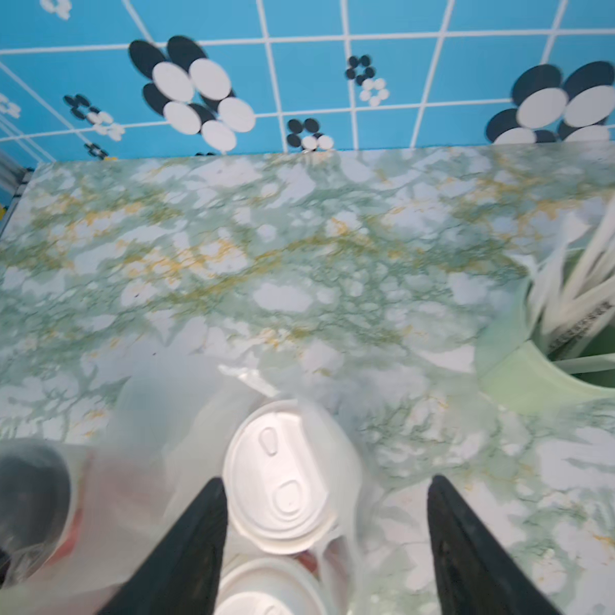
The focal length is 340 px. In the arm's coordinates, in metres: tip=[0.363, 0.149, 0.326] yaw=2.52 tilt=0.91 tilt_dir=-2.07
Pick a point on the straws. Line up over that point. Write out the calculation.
Straws: pixel (604, 250)
Where the gripper would land: (360, 481)
Gap right in the image ~ 0.192 m
Gap up in the image ~ 0.150 m
Image right, in the arm's axes = (cos(yaw), sin(yaw)) = (cos(2.52), sin(2.52)) = (-0.813, 0.582)
Image up, in the arm's axes = (-sin(yaw), cos(yaw)) = (-0.582, -0.813)
Move = gap right * image right + gap up * image up = 0.192 * (-0.813, 0.582) + 0.150 * (-0.582, -0.813) = (-0.243, -0.010) m
New position = tip + move = (0.363, 0.149) + (-0.243, -0.010) = (0.120, 0.139) m
Distance to move = sqrt((-0.243)**2 + (-0.010)**2) = 0.243 m
Lined up to begin with (within 0.02 m)? 0.243 >= 0.02, so no
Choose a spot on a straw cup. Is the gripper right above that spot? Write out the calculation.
Straw cup: pixel (513, 373)
Where the gripper would land: (360, 481)
Gap right in the image ~ 0.140 m
Gap up in the image ~ 0.083 m
Image right, in the arm's axes = (cos(yaw), sin(yaw)) = (cos(2.52), sin(2.52)) = (-0.813, 0.582)
Image up, in the arm's axes = (-sin(yaw), cos(yaw)) = (-0.582, -0.813)
Move = gap right * image right + gap up * image up = 0.140 * (-0.813, 0.582) + 0.083 * (-0.582, -0.813) = (-0.162, 0.014) m
New position = tip + move = (0.363, 0.149) + (-0.162, 0.014) = (0.201, 0.163) m
Distance to move = sqrt((-0.162)**2 + 0.014**2) = 0.163 m
Lined up (within 0.02 m)? 0.163 >= 0.02, so no
